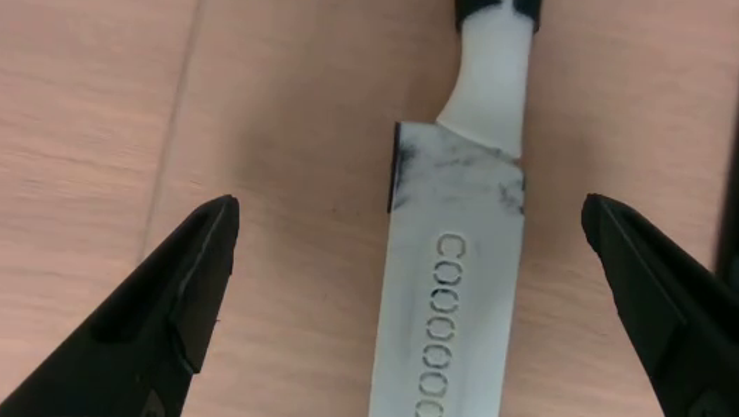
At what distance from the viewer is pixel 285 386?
0.586 feet

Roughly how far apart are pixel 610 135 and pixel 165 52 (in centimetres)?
18.6

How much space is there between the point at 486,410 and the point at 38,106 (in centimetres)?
21.6

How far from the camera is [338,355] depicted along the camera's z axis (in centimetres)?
17.9

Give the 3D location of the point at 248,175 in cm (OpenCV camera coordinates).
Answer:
(-4.9, -1.3, 18.7)

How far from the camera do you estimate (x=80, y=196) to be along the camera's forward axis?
18.9 cm

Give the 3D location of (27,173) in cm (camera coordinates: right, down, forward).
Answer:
(-14.1, -1.4, 19.0)

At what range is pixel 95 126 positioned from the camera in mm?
191

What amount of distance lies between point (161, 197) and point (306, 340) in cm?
8.2

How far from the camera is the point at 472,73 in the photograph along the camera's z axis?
0.169 m

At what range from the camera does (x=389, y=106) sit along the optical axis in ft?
0.614

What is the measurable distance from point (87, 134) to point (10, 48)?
51 millimetres

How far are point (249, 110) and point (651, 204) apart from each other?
16.6 centimetres

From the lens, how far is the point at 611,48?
185mm

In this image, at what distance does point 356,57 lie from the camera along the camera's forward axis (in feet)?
0.623

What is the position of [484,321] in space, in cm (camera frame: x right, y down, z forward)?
(4.2, 4.1, 16.5)

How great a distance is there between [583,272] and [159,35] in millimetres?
198

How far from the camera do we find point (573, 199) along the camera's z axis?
180mm
